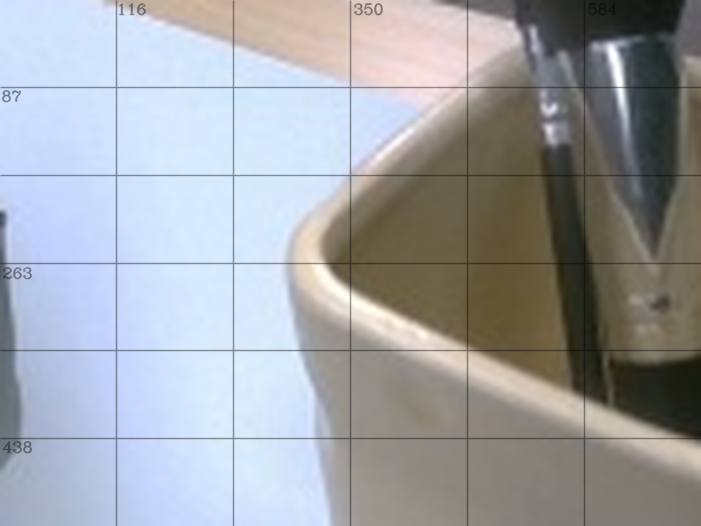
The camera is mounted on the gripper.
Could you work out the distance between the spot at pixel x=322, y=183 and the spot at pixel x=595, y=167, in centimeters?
19 cm

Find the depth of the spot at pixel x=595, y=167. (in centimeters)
17 cm

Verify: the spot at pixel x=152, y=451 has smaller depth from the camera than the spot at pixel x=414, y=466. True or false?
False

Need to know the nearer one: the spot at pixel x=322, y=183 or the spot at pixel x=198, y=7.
The spot at pixel x=322, y=183

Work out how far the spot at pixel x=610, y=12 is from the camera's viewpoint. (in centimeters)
17 cm

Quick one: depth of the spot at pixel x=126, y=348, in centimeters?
31 cm

